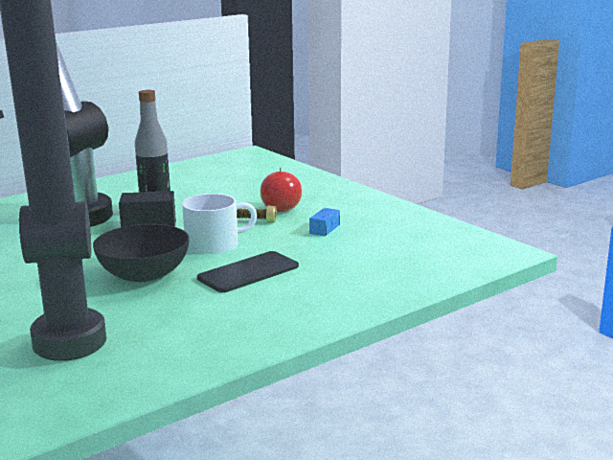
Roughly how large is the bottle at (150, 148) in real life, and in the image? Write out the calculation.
Real size ≈ 18.7 cm
Edge pixels: (146, 90), (154, 191)
Apparent size = sqrt((154 - 146)^2 + (191 - 90)^2) = 101 px
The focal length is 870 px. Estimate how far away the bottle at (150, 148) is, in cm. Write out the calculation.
Distance from the camera = focal length * real size / apparent size = 870 * 18.7 / 101 = 161.1 cm
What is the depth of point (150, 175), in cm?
161.3
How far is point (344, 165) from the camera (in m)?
3.405
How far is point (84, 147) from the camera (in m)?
1.558
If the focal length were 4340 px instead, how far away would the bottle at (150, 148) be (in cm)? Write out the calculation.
Distance from the camera = focal length * real size / apparent size = 4340 * 18.7 / 101 = 803.5 cm
